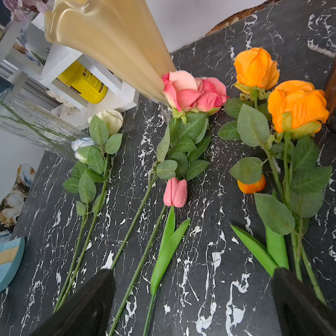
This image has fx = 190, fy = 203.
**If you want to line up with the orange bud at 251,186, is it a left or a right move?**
Right.

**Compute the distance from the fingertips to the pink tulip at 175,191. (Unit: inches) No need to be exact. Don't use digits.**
Eight inches.

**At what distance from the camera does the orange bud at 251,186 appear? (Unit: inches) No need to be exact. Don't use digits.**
Ten inches.

